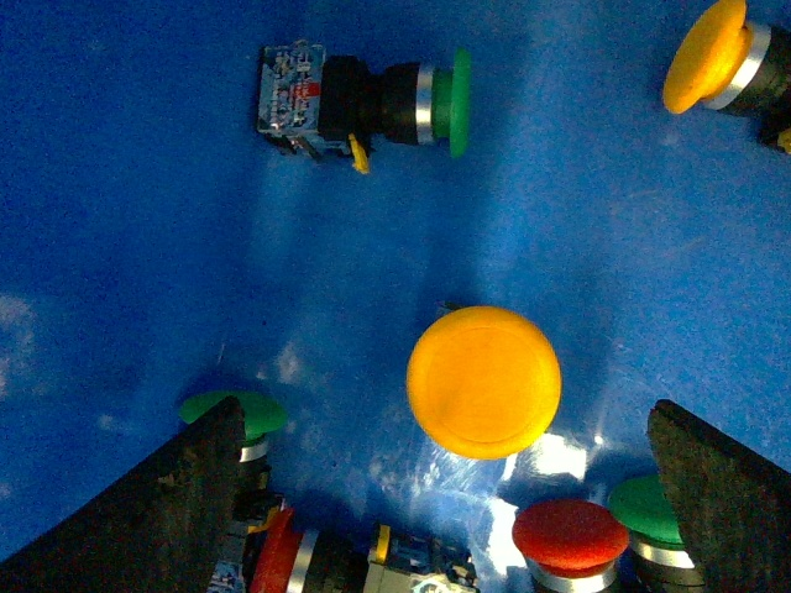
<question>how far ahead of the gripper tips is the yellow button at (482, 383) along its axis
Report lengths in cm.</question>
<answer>1.4cm</answer>
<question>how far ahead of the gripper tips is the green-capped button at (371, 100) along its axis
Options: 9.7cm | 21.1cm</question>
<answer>9.7cm</answer>
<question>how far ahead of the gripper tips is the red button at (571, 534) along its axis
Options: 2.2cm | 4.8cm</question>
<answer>2.2cm</answer>
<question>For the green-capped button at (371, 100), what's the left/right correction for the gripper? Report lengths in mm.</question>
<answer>16mm to the left</answer>
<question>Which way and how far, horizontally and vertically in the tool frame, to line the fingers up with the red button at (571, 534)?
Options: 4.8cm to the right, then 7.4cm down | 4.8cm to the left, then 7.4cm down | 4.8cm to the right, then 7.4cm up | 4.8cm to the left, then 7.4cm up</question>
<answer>4.8cm to the right, then 7.4cm down</answer>
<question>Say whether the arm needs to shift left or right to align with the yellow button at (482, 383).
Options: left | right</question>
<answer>right</answer>
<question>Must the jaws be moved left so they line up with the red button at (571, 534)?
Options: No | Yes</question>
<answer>No</answer>
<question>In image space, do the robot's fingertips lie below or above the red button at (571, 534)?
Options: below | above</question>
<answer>above</answer>
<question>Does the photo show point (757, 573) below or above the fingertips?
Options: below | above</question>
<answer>below</answer>
